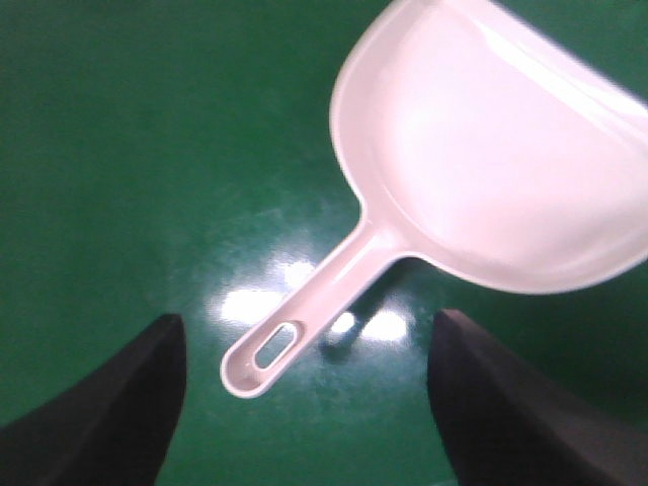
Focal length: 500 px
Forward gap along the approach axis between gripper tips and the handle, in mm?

158

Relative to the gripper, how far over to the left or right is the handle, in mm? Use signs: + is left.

-36

